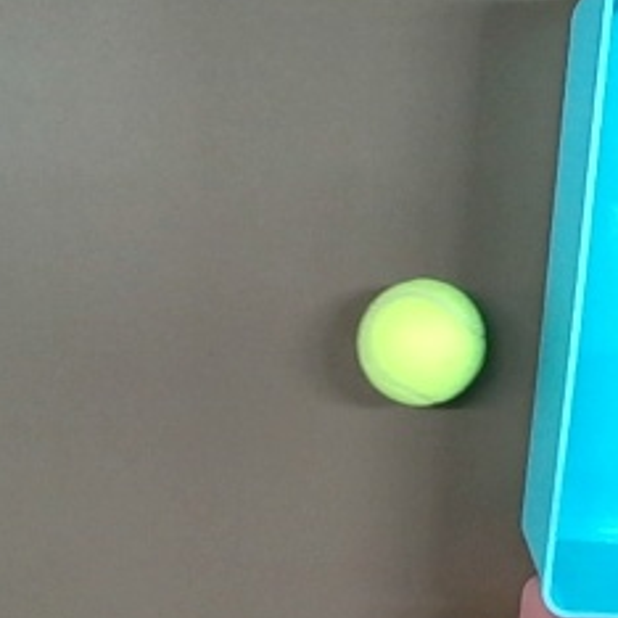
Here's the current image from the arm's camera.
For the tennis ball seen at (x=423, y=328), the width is 0.07 m.
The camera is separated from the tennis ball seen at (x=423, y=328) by 0.53 m.
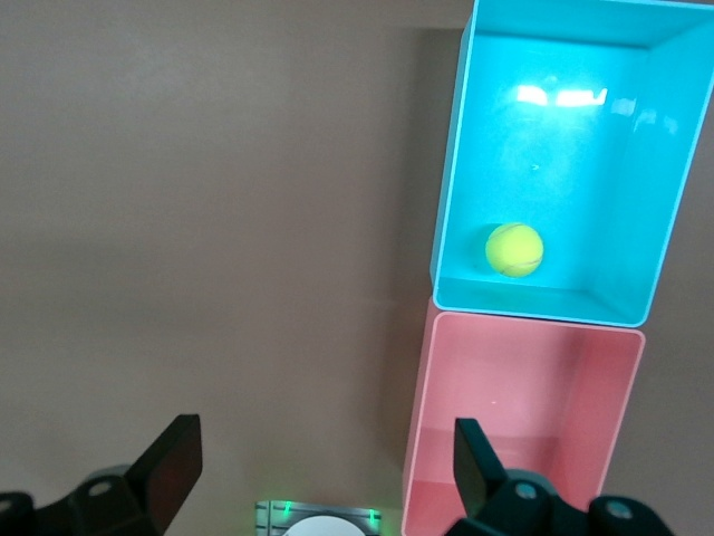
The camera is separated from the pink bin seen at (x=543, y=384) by 0.61 m.
